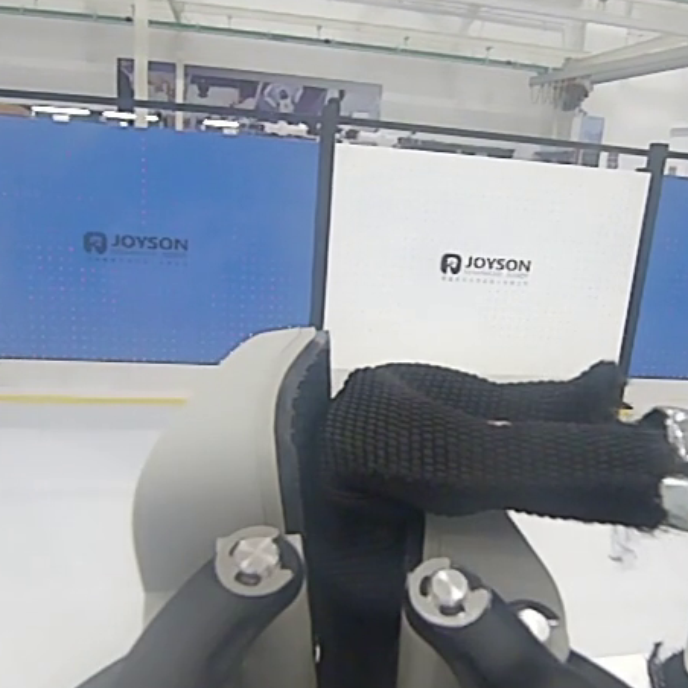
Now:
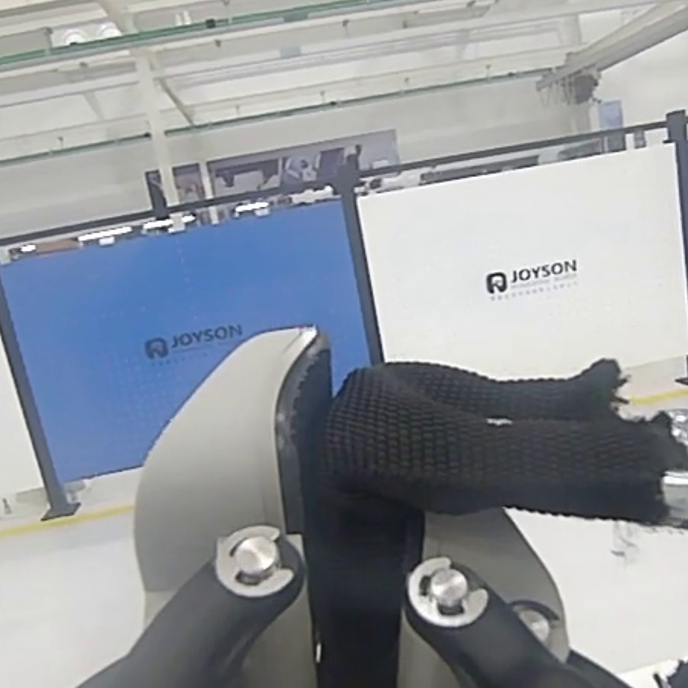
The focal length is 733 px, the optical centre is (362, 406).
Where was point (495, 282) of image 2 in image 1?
[449, 263]
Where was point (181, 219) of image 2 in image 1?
[145, 117]
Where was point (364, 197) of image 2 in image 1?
[340, 144]
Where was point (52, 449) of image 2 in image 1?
out of view
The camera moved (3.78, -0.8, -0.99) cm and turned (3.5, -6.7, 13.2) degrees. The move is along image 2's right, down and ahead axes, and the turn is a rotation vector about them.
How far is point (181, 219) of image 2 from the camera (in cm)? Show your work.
Same point in image 1: (145, 117)
Lens distortion: small
With the camera's turn undone = (145, 117) rotated by (-3.5, 6.7, -13.2) degrees = (186, 220)
Disparity in x = 186 - 181 = 5 px, too small to triangulate
Depth by eye ≈ 291.6 cm
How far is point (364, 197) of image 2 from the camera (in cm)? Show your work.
Same point in image 1: (340, 144)
Lens distortion: small
With the camera's turn undone = (340, 144) rotated by (-3.5, 6.7, -13.2) degrees = (372, 195)
Disparity in x = 372 - 364 = 8 px, too small to triangulate
Depth by eye ≈ 289.5 cm
